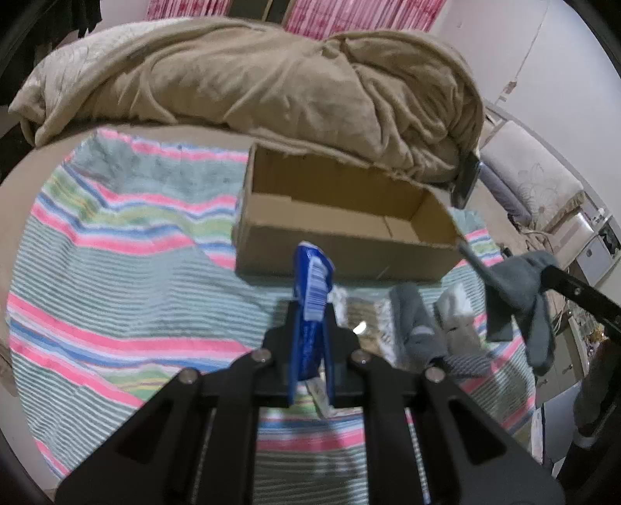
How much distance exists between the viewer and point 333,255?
0.639 ft

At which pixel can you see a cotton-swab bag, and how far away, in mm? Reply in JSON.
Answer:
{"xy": [365, 319], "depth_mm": 172}

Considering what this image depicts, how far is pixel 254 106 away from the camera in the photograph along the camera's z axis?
38.0cm

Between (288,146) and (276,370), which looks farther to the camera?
(288,146)

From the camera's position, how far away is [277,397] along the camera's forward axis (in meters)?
0.064

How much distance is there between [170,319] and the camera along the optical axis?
146mm

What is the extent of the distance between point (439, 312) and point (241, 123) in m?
0.458

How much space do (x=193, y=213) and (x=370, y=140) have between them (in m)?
0.393

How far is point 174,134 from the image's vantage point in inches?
13.82

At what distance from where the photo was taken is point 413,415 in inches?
2.32

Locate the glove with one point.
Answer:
[520,295]

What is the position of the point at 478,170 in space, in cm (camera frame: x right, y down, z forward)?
(42.0, -20.0, 45.2)

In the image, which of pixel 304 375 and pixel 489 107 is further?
pixel 489 107

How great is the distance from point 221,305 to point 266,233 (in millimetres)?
63

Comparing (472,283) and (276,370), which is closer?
(276,370)

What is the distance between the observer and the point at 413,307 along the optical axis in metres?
0.187

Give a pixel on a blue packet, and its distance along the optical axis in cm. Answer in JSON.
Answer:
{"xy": [313, 295], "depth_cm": 11.2}

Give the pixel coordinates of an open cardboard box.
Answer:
[342,229]

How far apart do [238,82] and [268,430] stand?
1.610 feet

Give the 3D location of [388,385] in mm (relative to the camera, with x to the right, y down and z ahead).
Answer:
(25, 41, 62)

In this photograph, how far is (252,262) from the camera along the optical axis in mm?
188

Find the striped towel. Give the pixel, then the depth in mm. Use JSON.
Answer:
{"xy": [117, 272], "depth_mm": 164}
